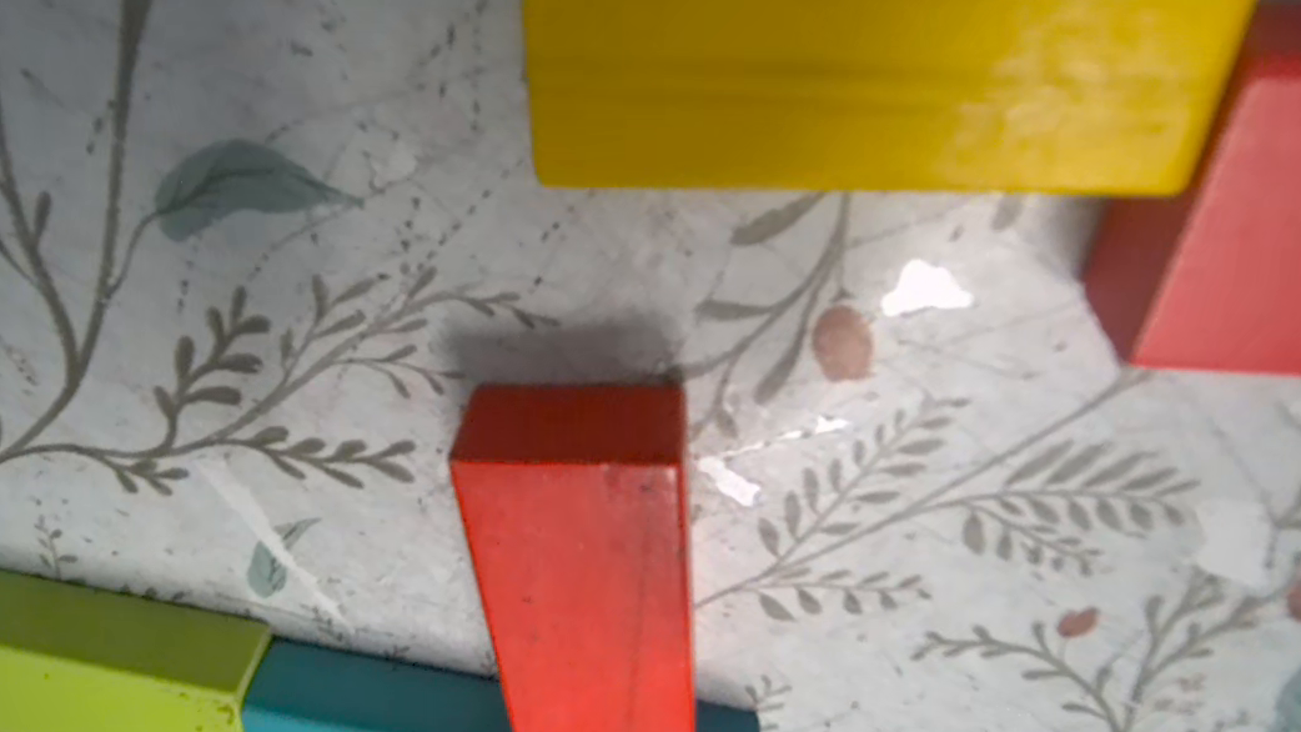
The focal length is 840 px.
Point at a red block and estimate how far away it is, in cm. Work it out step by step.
Location: (579, 567)
Endpoints: (476, 577), (691, 569)
Size in the image = √((691 − 476)² + (577 − 569)²) = 215 px
Actual size ≈ 3.0 cm
Distance = focal length × actual size / size in the image = 840 × 3.0 / 215 = 11.7 cm
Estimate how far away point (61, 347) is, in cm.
12.7
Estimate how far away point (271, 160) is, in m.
0.104
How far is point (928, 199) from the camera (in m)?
0.096
